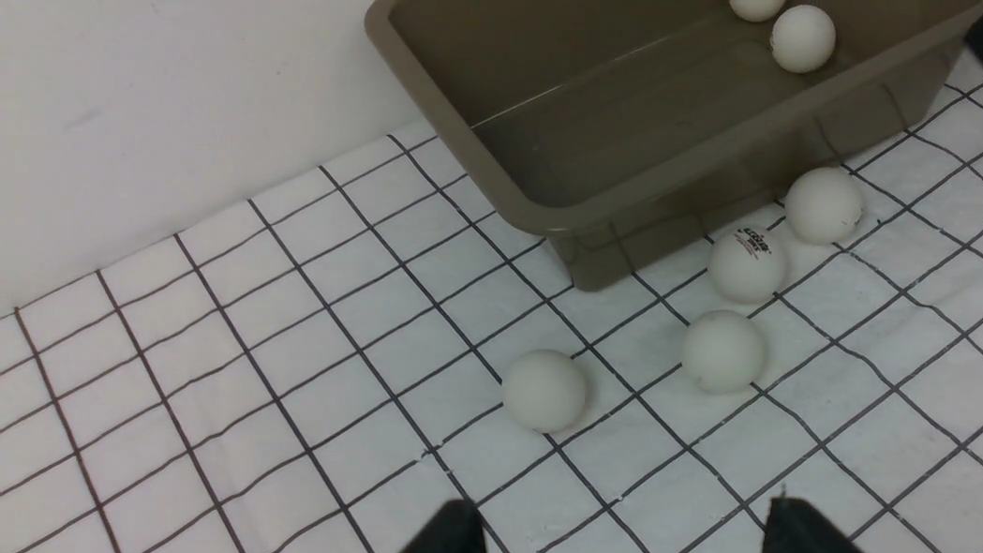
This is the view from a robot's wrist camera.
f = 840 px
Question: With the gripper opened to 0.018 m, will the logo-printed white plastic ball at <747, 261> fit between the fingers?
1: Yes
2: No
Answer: 2

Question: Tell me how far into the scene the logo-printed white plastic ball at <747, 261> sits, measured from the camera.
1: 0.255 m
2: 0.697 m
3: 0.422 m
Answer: 3

